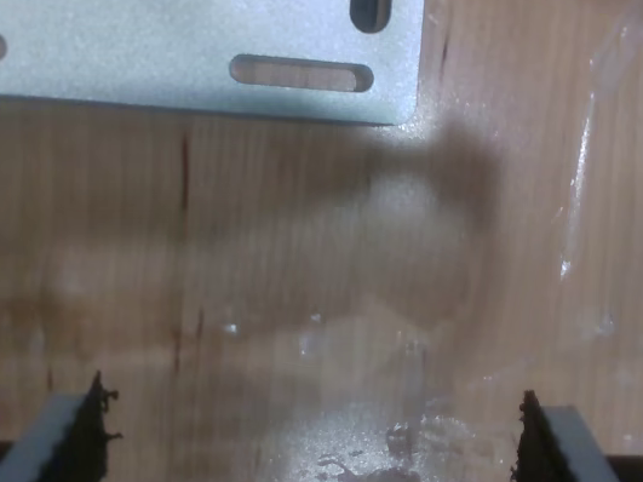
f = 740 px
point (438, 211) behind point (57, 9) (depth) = 1.0 inches
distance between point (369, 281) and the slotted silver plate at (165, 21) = 2.9 inches
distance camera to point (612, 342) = 7.4 inches
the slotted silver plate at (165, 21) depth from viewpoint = 6.1 inches
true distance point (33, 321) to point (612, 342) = 5.5 inches
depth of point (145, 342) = 6.7 inches
